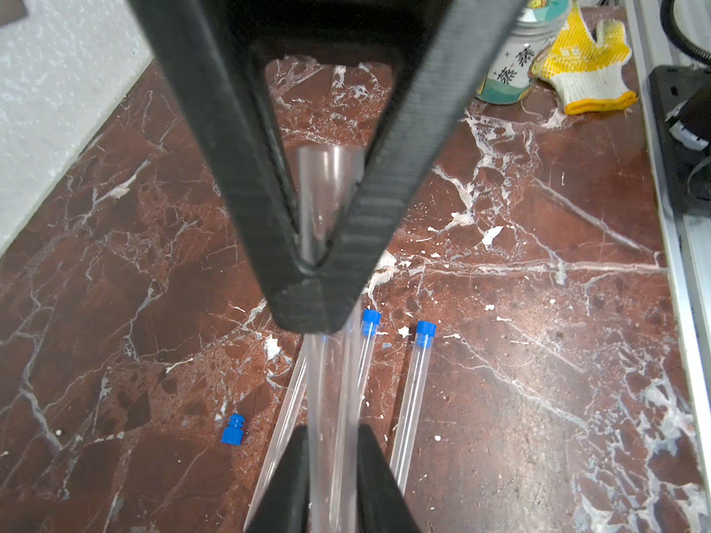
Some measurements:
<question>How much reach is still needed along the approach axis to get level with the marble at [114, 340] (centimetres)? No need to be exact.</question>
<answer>Roughly 18 cm ahead of the tips.</answer>
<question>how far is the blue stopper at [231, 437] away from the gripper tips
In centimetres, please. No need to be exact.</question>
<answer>I'd put it at 19 cm.</answer>
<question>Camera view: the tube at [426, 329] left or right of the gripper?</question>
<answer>Confirmed: right.</answer>
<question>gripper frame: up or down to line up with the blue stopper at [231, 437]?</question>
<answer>You'd move down.</answer>
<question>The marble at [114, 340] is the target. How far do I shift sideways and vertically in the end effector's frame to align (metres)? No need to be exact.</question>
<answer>Move 0.22 m left and 0.11 m down.</answer>
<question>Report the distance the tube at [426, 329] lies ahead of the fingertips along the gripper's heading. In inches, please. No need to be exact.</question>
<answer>Close to 6 in.</answer>
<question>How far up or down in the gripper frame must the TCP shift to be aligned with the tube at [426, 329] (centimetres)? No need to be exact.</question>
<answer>It's 8 cm down.</answer>
